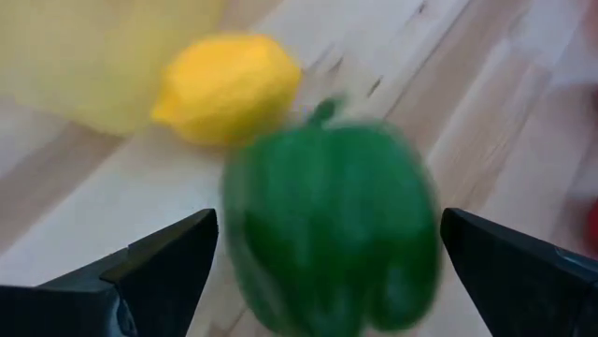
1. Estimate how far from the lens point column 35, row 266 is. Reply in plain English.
In this image, the depth of point column 35, row 266 is roughly 13.3 cm.
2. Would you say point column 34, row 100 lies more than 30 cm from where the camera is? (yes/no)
no
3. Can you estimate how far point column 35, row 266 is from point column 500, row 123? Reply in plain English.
A string stretched from point column 500, row 123 to point column 35, row 266 would measure 26.6 cm.
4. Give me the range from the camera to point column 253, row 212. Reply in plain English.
Point column 253, row 212 is at a depth of 9.4 cm.
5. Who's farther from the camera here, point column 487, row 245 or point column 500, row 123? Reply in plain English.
When point column 487, row 245 and point column 500, row 123 are compared by camera distance, the farther is point column 500, row 123.
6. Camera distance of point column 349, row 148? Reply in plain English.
Point column 349, row 148 appears at a camera distance of 9.7 cm.
